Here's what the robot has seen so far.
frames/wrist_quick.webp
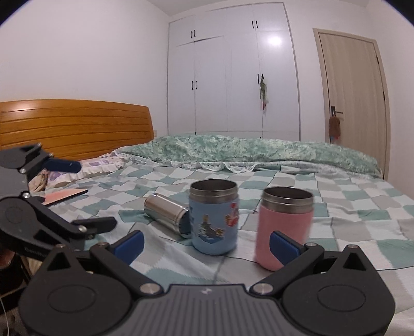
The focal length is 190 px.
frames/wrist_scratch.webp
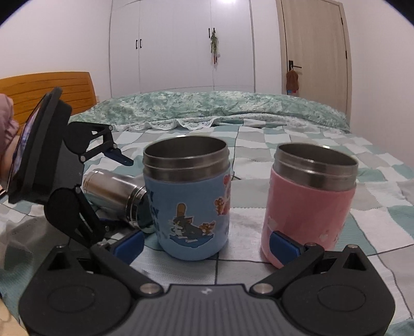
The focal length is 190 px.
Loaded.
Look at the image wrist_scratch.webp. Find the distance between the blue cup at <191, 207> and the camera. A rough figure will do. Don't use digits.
one hundred fifty-six millimetres
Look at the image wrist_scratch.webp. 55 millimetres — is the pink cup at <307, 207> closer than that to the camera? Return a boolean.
false
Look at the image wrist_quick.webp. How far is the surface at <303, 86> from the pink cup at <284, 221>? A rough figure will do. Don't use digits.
two thousand two hundred twenty millimetres
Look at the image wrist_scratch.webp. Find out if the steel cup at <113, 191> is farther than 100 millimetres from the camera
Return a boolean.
true
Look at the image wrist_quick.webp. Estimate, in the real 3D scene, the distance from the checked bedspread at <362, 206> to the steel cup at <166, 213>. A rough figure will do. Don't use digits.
five hundred sixty-five millimetres
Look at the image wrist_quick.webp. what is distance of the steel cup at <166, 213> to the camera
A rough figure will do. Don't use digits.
three hundred ninety-three millimetres
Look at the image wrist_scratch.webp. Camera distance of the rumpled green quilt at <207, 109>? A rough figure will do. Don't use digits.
nine hundred sixteen millimetres
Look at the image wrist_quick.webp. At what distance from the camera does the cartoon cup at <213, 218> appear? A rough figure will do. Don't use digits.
two hundred eighty-eight millimetres
